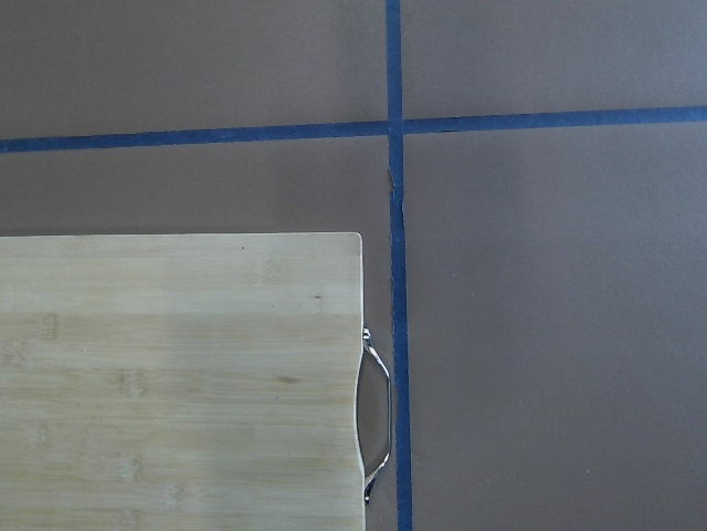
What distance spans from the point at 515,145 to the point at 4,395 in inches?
15.64

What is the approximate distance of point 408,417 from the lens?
35.2cm

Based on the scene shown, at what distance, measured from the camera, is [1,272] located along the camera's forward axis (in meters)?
0.362

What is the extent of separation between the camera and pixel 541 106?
354 millimetres

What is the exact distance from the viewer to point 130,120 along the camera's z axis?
0.375 metres

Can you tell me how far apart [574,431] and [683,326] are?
101 mm

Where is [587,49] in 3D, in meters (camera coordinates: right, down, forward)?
(0.161, -0.149, 0.354)

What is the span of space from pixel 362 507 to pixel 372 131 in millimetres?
258

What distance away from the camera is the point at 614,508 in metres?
0.340

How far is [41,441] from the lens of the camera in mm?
355

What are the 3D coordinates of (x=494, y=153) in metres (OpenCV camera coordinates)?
(0.097, -0.077, 0.355)

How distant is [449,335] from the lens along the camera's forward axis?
0.352m

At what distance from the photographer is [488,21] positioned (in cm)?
35.9

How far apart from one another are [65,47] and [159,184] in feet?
0.423

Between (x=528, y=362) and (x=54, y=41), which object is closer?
(x=528, y=362)

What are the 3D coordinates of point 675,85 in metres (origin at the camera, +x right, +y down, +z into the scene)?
(0.219, -0.122, 0.348)

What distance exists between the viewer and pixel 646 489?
0.339 meters

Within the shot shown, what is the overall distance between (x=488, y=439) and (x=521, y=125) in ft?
0.712

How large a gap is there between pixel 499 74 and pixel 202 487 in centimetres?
35.0

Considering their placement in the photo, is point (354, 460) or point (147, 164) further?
point (147, 164)

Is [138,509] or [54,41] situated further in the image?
[54,41]
